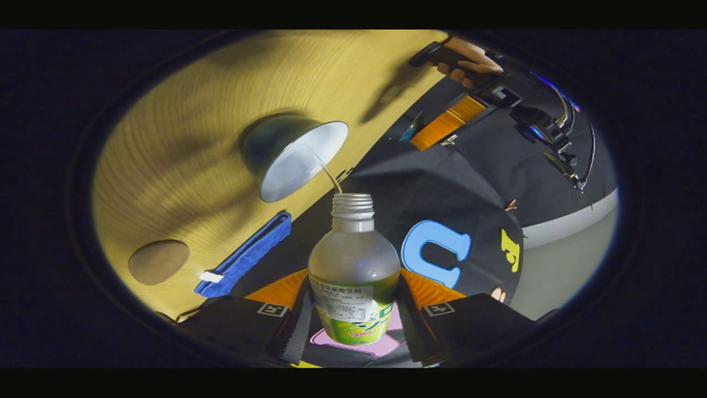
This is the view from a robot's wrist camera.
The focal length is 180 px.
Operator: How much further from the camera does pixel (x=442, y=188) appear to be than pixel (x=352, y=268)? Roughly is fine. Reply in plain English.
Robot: Pixel (x=442, y=188) sits deeper in the scene than pixel (x=352, y=268), by 50 centimetres.
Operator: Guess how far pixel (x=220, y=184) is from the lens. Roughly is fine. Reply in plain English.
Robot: Pixel (x=220, y=184) sits 12 centimetres from the camera.
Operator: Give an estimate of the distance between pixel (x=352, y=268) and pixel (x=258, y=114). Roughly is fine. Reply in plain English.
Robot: The actual distance between pixel (x=352, y=268) and pixel (x=258, y=114) is close to 13 centimetres.
